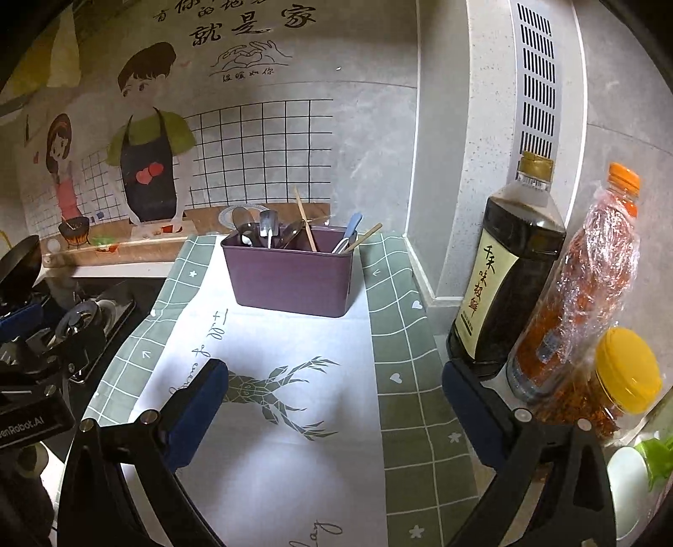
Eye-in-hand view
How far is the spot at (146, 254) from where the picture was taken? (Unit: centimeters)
50.2 cm.
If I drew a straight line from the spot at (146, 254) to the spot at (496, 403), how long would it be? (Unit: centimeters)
68.1 cm.
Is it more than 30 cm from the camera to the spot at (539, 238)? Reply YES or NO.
NO.
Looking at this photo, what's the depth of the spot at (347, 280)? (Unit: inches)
13.6 in.
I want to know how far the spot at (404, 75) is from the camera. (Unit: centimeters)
31.4 cm.
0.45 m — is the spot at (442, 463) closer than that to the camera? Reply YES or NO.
YES.
